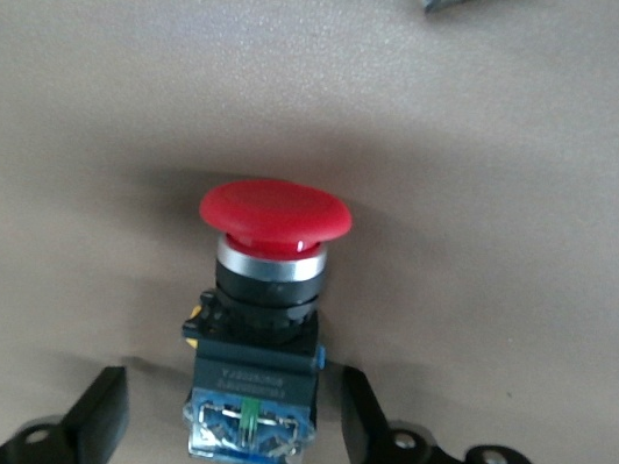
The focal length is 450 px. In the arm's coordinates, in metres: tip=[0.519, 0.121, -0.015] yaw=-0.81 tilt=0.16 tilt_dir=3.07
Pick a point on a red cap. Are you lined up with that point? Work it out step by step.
Red cap: pixel (272, 219)
Where the gripper would land: (237, 387)
Gap right in the picture ≈ 0.018 m
Gap up in the picture ≈ 0.071 m
Picture right, in the arm's axes = (cos(yaw), sin(yaw)) = (cos(-0.81), sin(-0.81)) = (0.689, -0.724)
Picture up, in the arm's axes = (-sin(yaw), cos(yaw)) = (0.724, 0.689)
Move = gap right × picture right + gap up × picture up = 0.018 × (0.689, -0.724) + 0.071 × (0.724, 0.689) = (0.064, 0.036) m
Target = tip + move = (0.519, 0.121) + (0.064, 0.036) = (0.583, 0.157) m
Distance to move = √(0.064² + 0.036²) = 0.073 m
Lined up (within 0.02 m)? 0.073 ≥ 0.02, so no
